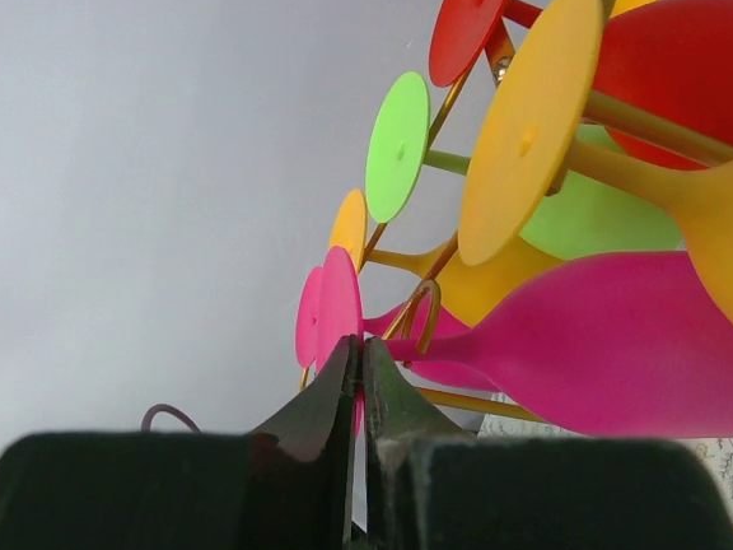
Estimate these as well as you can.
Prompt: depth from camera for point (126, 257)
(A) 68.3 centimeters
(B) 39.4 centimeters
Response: (A)

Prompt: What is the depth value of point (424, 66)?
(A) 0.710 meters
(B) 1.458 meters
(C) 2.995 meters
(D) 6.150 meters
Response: (A)

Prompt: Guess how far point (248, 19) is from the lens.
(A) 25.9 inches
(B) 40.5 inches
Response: (A)

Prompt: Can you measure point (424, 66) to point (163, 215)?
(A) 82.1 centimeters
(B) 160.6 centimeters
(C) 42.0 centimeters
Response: (C)

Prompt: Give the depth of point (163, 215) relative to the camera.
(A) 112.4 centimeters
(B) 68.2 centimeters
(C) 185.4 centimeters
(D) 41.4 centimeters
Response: (B)

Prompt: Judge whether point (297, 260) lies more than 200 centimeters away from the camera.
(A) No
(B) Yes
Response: (A)

